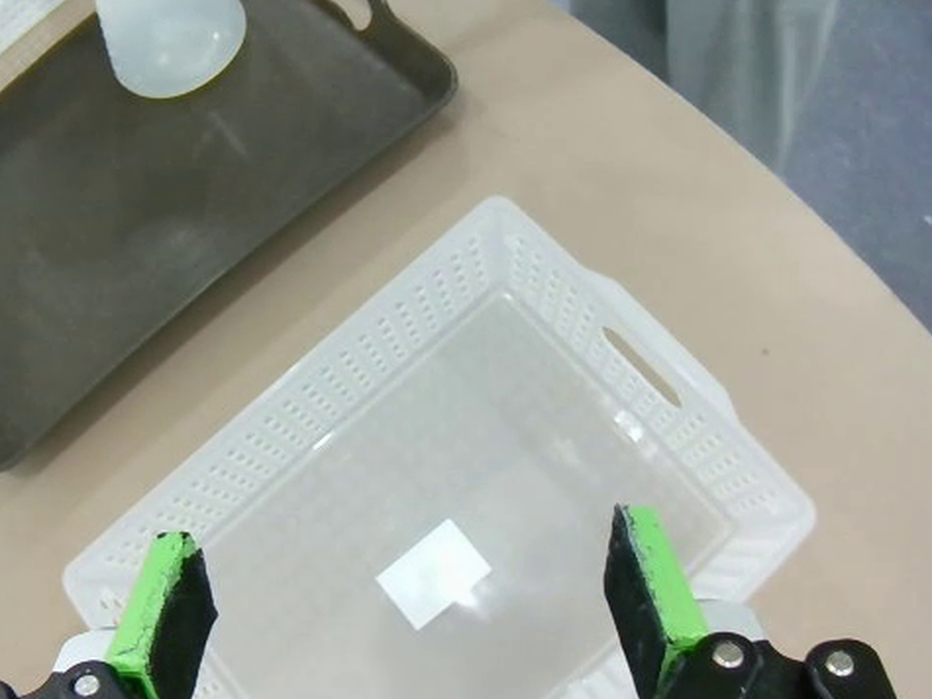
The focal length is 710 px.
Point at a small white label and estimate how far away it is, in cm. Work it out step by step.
Position in the image: (434, 576)
Edge pixels: (398, 607), (472, 546)
Apparent size = sqrt((472 - 398)**2 + (607 - 546)**2) = 96 px
True size ~ 5.1 cm
Depth = focal length * true size / apparent size = 710 * 5.1 / 96 = 37.7 cm
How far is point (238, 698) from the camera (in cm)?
35.7
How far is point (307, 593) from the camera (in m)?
0.371
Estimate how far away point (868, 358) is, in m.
0.354
